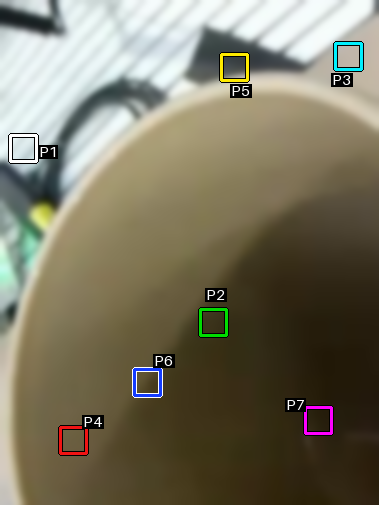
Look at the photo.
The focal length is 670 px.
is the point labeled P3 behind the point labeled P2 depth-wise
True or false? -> true
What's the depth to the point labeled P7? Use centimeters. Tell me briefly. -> It's roughly 16.8 centimeters from the lens.
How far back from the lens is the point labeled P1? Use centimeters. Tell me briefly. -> Close to 89.5 centimeters.
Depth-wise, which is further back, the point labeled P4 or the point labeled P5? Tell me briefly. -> It would be the point labeled P5.
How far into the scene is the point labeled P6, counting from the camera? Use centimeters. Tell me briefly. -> Depth: 13.8 centimeters.
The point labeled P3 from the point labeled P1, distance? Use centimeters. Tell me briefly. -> Roughly 58.7 centimeters in a straight line.
